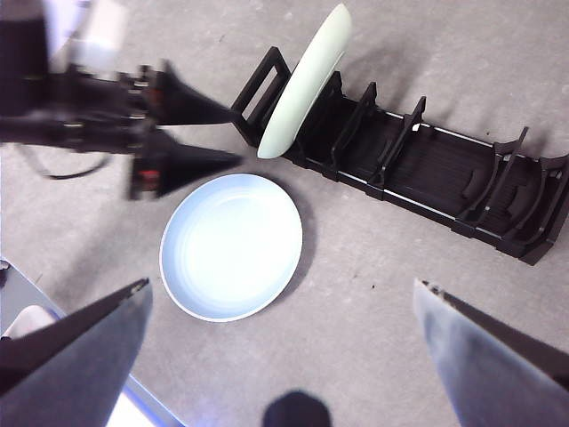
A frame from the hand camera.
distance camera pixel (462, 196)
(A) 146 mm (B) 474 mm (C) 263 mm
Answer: B
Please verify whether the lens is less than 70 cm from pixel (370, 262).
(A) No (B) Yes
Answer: B
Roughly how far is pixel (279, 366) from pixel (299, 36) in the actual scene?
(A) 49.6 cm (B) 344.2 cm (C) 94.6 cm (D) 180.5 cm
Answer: A
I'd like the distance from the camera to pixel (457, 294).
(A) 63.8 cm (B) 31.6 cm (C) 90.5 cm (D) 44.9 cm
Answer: D
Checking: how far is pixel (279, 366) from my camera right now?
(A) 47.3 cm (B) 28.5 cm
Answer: A
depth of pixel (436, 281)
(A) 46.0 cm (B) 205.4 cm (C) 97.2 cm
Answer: A
